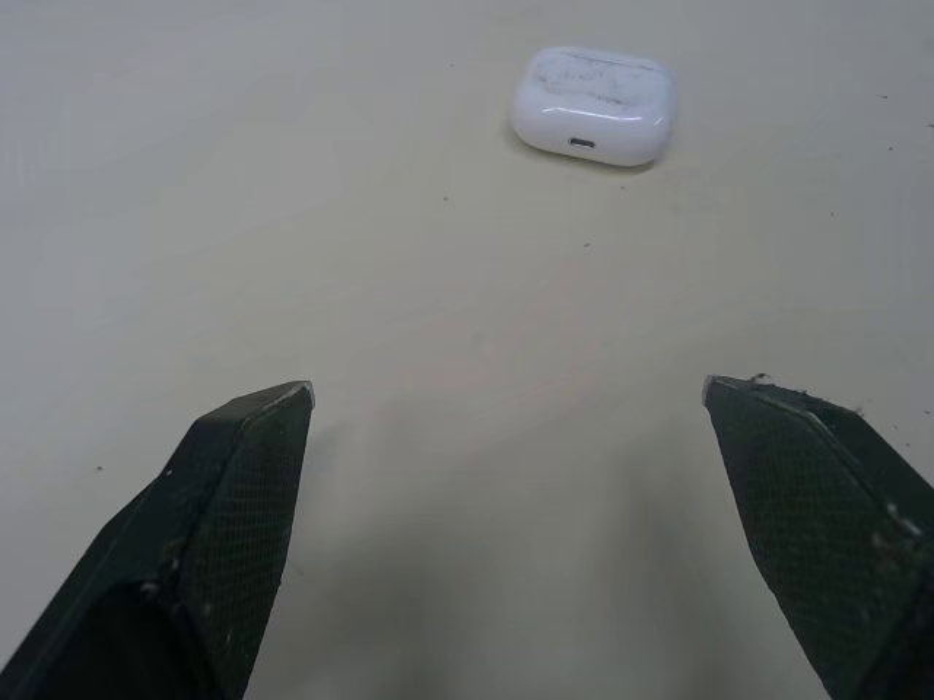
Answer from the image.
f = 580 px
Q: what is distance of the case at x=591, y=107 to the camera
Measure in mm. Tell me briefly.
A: The case at x=591, y=107 lies at roughly 161 mm from the camera.
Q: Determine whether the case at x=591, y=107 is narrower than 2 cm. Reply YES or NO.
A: NO
